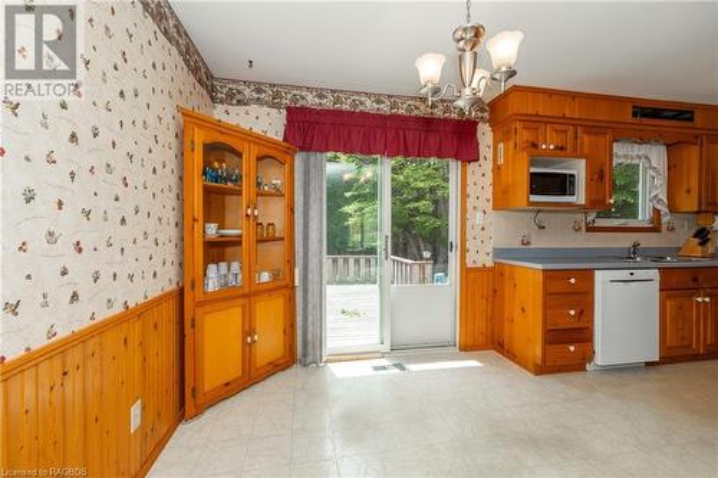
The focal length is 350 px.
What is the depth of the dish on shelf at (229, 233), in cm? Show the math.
Edge pixels: (217, 232), (242, 232)
True span ≈ 17.9 cm
Span in pixels = 242 − 217 = 25 px
Depth = focal length × true span ÷ span in pixels = 350 × 17.9 ÷ 25 = 250.6 cm
